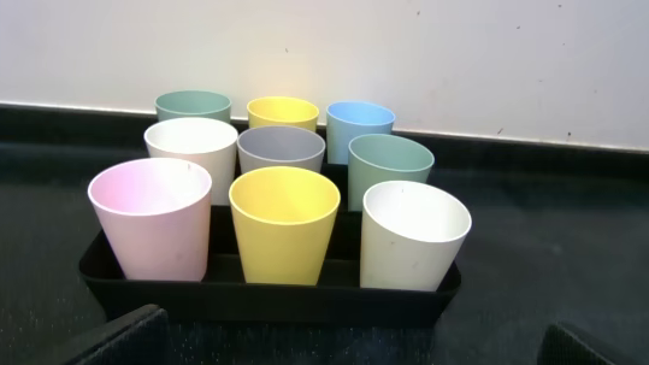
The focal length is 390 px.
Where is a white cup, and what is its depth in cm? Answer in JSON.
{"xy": [417, 218], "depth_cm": 31.5}
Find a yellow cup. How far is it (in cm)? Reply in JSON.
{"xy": [285, 198], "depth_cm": 31.0}
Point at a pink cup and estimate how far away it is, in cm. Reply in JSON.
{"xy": [148, 194], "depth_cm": 29.5}
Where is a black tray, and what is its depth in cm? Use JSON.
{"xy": [334, 302], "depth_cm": 27.6}
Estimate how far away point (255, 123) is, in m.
0.40
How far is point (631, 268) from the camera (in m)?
0.40
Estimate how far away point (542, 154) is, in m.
0.53
